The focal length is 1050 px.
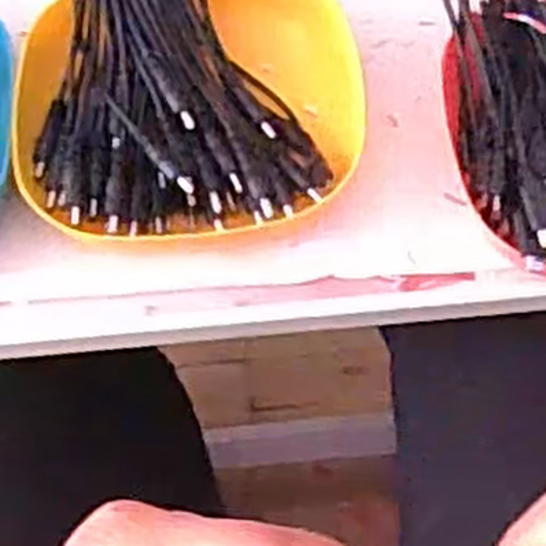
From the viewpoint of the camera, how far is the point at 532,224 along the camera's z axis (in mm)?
374

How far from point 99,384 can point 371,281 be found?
0.24 meters

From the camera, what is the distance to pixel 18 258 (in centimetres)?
40.9

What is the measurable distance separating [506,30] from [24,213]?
20.4 centimetres

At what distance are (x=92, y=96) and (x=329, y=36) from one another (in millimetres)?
101

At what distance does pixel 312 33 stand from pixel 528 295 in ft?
0.47

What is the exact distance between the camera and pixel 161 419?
627 mm

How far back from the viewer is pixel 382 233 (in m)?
0.42

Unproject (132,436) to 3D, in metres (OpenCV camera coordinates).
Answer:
(-0.082, 0.095, 0.614)

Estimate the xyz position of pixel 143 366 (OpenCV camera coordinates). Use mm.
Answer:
(-76, 55, 619)

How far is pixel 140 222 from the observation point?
400 mm

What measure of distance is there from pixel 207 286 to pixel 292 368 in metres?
0.57

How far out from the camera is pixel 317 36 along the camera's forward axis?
1.453 ft

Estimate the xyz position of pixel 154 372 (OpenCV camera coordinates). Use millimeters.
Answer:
(-70, 59, 625)

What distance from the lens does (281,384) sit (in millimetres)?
948

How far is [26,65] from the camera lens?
1.423 ft

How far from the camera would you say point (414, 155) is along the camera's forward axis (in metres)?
0.44

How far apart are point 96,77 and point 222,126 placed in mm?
57
